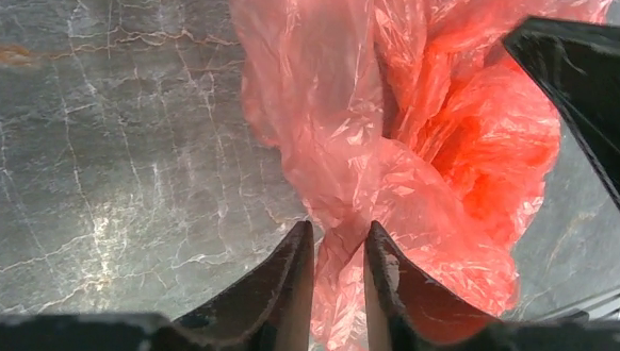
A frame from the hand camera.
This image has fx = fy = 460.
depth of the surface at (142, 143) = 17.2 cm
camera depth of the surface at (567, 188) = 44.5 cm
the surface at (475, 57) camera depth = 21.3 cm
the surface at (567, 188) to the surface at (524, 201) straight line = 25.7 cm
